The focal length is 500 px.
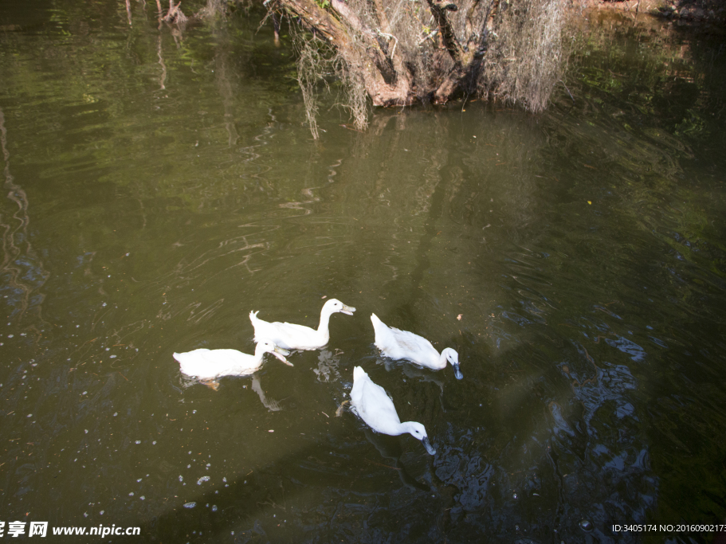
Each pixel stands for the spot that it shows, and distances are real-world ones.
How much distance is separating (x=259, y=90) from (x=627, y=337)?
930 centimetres

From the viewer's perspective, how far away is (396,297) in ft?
18.5

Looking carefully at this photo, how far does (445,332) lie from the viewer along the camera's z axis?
5191mm

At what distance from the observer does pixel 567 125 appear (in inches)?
416

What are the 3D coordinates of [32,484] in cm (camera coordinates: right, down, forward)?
(-239, 154, 368)

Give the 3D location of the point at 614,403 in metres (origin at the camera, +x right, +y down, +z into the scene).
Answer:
(2.28, 1.19, 4.43)

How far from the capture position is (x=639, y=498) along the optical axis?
12.1 feet

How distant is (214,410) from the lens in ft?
14.1

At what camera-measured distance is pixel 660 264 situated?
628 cm

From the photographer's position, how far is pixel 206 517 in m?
3.54

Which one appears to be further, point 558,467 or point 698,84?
point 698,84

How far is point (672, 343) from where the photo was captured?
506 centimetres

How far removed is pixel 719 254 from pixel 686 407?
10.6 ft

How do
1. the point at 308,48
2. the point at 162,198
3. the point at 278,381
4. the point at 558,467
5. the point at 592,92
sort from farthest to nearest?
the point at 592,92, the point at 308,48, the point at 162,198, the point at 278,381, the point at 558,467

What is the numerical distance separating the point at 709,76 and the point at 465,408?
1578 centimetres

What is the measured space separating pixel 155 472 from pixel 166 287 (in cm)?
226

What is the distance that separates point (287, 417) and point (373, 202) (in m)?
3.96

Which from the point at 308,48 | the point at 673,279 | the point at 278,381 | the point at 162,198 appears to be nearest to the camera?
the point at 278,381

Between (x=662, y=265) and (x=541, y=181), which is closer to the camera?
(x=662, y=265)

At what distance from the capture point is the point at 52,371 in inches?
178

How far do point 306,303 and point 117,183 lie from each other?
3.87 metres

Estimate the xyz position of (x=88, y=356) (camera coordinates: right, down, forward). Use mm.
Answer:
(-2532, 782, 4689)

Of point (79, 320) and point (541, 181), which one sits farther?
point (541, 181)
